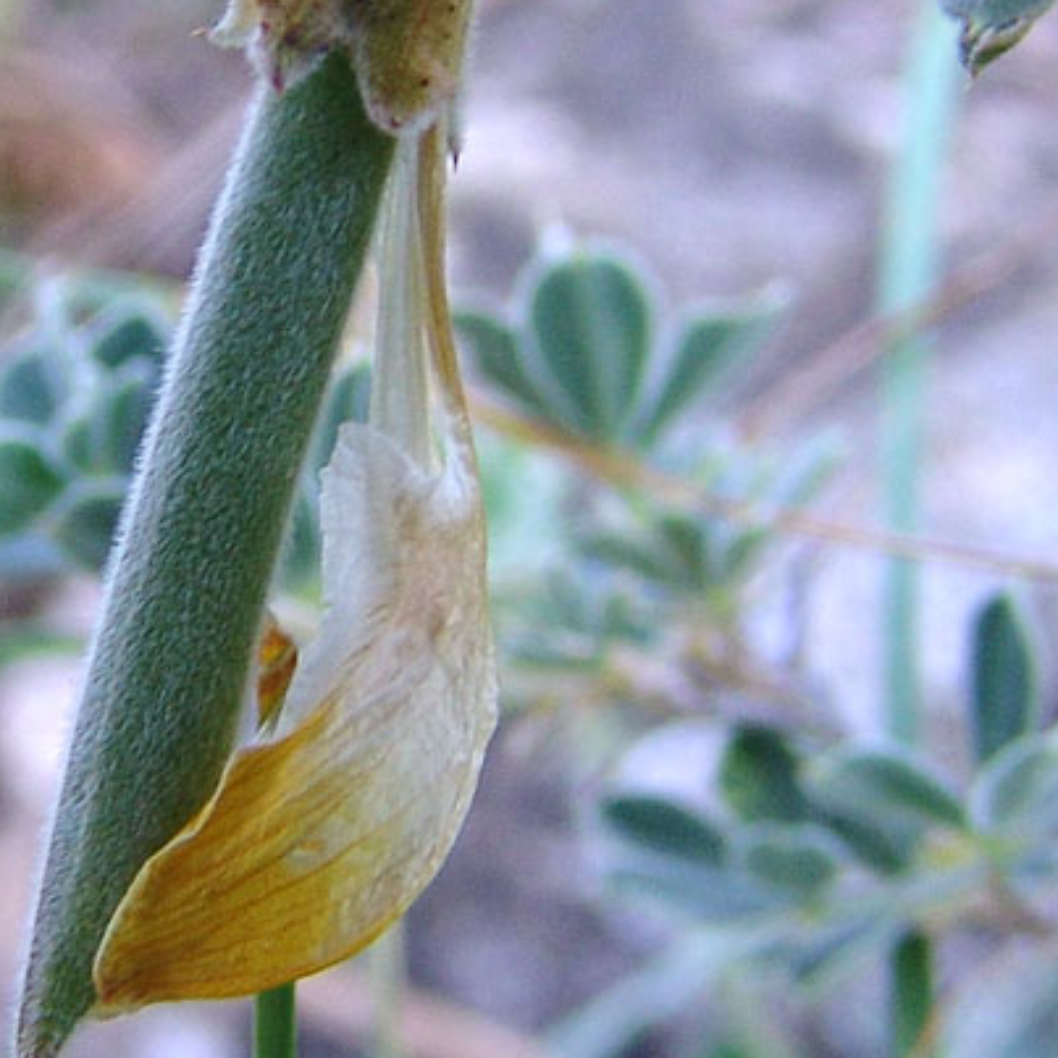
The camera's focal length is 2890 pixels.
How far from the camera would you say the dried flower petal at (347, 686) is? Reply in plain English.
Maybe 2.6 in.

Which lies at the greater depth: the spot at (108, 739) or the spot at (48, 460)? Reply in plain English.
The spot at (48, 460) is the farther one.

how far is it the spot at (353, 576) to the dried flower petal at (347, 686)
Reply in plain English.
I get 0.1 in.

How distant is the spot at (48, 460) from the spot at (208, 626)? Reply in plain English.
1.6 in

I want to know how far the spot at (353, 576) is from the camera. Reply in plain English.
The camera is 2.7 in from the spot at (353, 576).

